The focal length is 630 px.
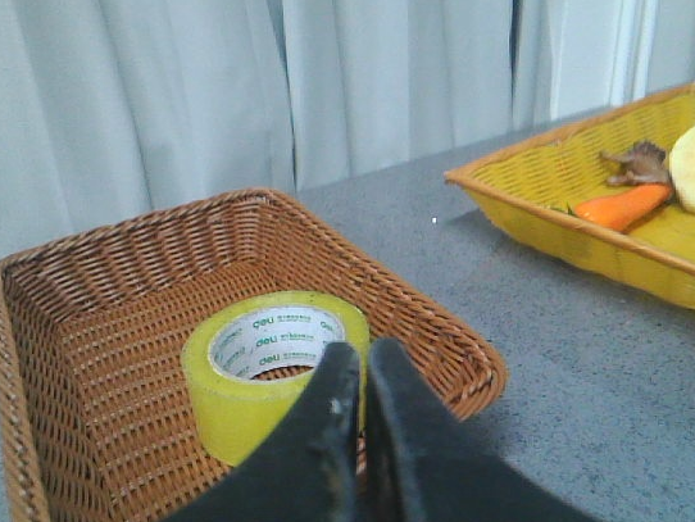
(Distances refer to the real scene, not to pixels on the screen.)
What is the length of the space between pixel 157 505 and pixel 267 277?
233 millimetres

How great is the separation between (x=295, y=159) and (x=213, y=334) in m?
0.37

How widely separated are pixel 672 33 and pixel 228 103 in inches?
28.73

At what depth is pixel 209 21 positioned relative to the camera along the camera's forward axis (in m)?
0.59

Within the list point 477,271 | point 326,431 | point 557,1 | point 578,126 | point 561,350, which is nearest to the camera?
point 326,431

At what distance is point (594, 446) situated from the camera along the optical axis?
1.221ft

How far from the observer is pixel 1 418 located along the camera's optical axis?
32.8 centimetres

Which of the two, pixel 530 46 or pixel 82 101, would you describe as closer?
pixel 82 101

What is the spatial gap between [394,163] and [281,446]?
2.443ft

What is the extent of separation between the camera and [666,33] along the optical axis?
956mm

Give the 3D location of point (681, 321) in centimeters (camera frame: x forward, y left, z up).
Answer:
(46.8, -24.6, -4.4)

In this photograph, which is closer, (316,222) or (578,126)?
(316,222)

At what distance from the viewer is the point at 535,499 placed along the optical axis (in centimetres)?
6.4

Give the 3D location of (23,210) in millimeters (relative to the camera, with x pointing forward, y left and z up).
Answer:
(603, 304, 47)

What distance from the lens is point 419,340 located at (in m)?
0.39

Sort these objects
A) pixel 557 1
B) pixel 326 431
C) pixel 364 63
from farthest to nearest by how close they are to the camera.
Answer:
pixel 557 1 > pixel 364 63 > pixel 326 431

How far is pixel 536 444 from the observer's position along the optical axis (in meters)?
0.38

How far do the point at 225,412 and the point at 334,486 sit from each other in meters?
0.28

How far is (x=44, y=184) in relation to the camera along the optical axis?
59.9 centimetres

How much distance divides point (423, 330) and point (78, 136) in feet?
1.31

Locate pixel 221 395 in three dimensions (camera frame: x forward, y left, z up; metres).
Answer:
(0.334, 0.066, -0.070)

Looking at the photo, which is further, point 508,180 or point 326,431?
point 508,180

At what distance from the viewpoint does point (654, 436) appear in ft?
1.23
